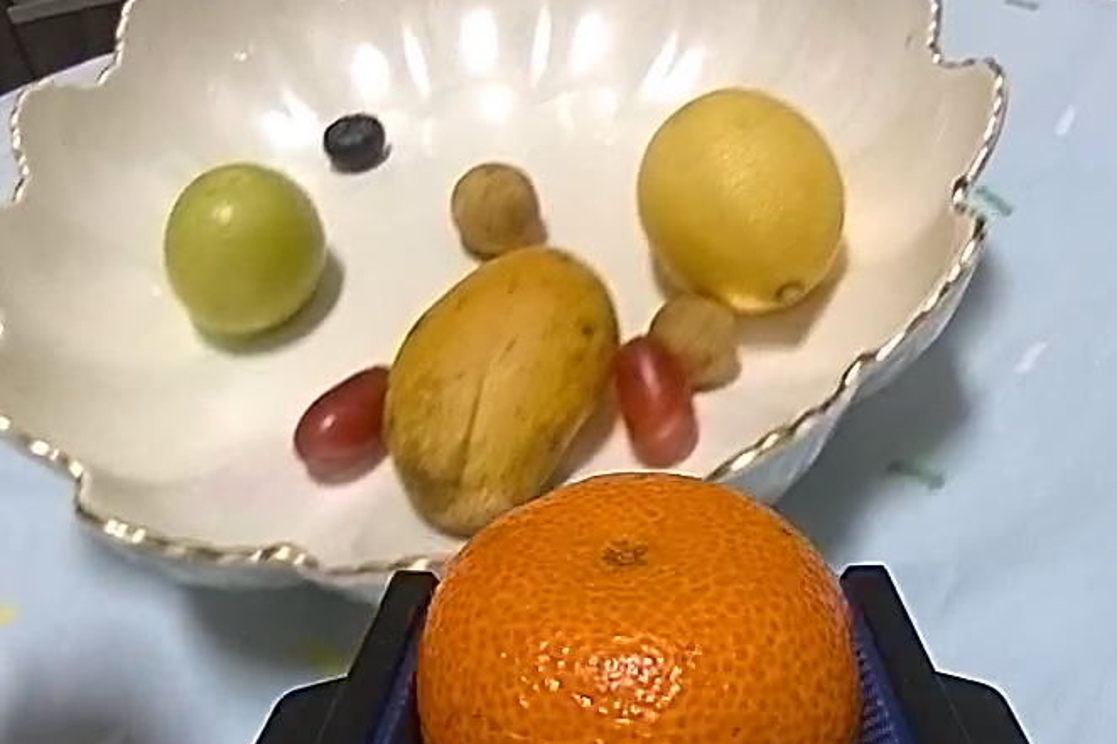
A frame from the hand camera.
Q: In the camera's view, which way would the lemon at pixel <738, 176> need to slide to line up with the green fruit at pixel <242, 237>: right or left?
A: left
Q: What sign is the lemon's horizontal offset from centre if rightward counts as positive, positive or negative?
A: positive
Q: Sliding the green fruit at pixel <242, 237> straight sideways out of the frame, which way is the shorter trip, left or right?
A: left
